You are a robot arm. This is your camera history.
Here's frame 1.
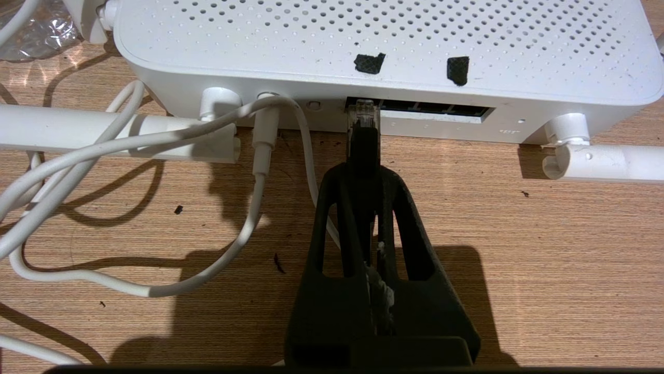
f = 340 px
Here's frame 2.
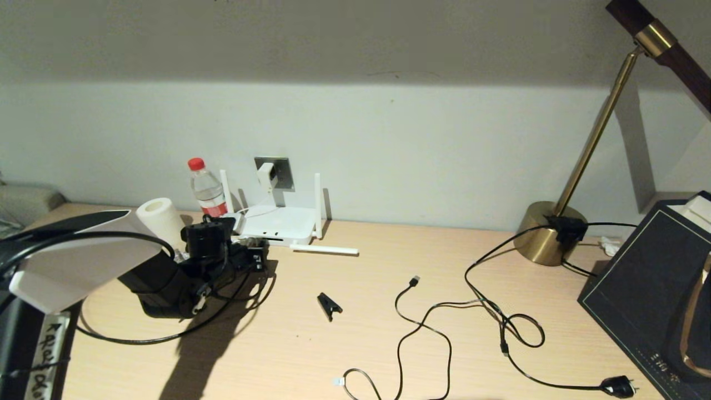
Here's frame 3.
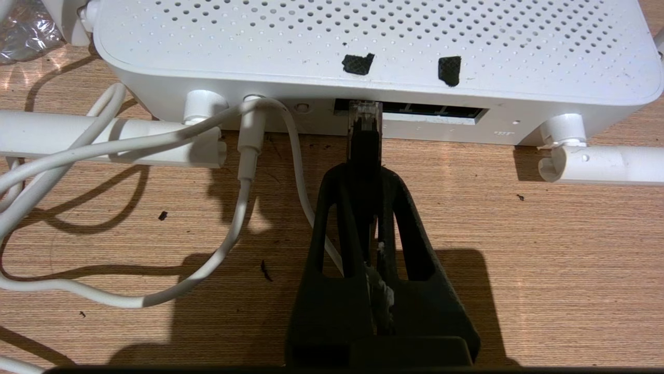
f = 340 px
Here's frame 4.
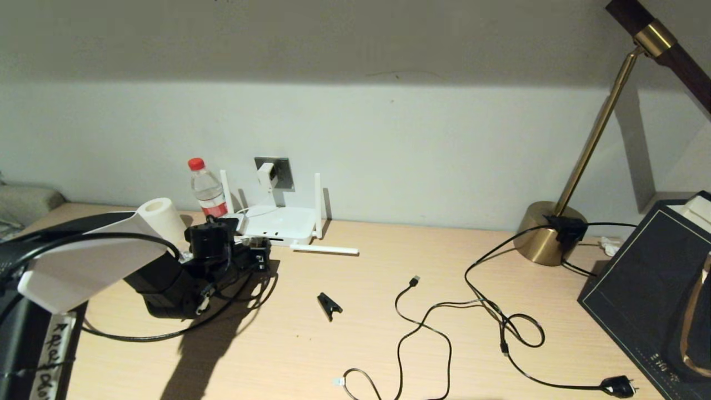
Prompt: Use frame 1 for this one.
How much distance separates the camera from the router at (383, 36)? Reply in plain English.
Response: Roughly 4.5 inches.

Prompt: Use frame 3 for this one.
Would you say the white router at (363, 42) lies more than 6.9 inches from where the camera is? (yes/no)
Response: no

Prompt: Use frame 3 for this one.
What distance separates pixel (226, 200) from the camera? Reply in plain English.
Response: The depth is 5.0 inches.

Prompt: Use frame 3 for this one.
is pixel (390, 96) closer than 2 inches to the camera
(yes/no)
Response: no

